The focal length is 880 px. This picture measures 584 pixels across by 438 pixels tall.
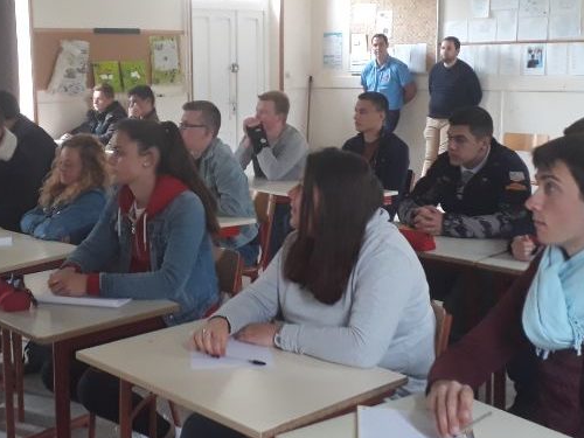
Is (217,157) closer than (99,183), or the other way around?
(99,183)

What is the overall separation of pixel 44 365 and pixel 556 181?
206cm

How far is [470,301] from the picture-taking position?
12.4 ft

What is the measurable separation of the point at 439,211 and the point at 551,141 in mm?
1941

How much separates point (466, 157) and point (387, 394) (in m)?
2.04

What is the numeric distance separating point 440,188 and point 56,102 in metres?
4.69

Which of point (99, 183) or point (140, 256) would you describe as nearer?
point (140, 256)

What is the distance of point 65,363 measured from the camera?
247 centimetres

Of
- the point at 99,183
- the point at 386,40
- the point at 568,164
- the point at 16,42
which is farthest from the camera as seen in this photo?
the point at 386,40

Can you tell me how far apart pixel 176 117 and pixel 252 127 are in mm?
3446

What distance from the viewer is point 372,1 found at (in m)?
9.50

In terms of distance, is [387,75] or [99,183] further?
[387,75]

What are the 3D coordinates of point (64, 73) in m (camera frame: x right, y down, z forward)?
(-2.02, -1.30, 7.70)

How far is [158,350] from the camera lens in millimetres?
2212

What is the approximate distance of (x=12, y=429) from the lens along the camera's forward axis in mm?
3235

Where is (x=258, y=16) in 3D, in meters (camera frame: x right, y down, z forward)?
(-0.37, -2.22, 9.63)

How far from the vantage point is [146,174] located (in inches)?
114

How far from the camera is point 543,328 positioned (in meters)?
1.81

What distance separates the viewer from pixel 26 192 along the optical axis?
394 cm

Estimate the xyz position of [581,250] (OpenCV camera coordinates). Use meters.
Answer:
(0.59, 0.06, 1.85)

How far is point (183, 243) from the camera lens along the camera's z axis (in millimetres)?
2741

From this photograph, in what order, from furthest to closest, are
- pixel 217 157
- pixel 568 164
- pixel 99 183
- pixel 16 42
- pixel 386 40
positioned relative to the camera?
pixel 386 40, pixel 16 42, pixel 217 157, pixel 99 183, pixel 568 164

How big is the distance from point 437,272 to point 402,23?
5.77m
